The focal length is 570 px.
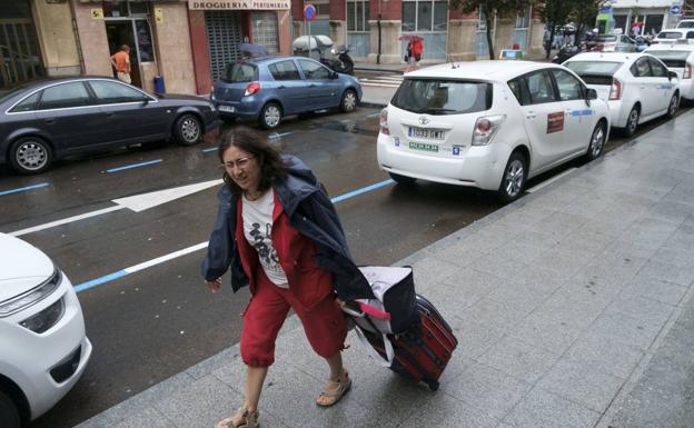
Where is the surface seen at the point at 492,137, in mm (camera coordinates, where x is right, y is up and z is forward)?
(1727, 913, 6730)

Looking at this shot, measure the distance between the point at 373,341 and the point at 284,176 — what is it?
3.40 feet

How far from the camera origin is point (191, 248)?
6066 mm

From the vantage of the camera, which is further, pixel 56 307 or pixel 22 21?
pixel 22 21

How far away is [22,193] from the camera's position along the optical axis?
27.3 ft

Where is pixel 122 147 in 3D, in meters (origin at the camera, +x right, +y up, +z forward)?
(-4.29, 1.28, 10.83)

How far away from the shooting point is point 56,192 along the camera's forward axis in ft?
27.5

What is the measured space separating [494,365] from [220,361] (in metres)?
1.79

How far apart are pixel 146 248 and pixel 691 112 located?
13391mm

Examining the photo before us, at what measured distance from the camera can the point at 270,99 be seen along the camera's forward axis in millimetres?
12602

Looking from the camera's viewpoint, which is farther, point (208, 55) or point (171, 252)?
point (208, 55)

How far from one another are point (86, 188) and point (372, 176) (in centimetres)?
436

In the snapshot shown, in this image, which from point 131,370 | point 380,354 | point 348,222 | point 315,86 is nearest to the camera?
point 380,354

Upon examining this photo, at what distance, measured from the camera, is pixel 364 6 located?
96.6ft

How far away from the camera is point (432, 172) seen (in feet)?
23.2

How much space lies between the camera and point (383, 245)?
241 inches

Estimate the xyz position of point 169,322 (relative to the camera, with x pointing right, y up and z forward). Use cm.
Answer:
(-144, -88, 458)

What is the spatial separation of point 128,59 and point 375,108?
6.79 metres

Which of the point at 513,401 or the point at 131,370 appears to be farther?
the point at 131,370

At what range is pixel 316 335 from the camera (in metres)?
2.97

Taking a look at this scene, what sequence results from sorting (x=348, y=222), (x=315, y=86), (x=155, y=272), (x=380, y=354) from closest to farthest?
(x=380, y=354)
(x=155, y=272)
(x=348, y=222)
(x=315, y=86)

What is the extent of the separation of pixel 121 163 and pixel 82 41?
21.6 ft

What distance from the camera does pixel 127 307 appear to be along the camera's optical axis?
4848 mm
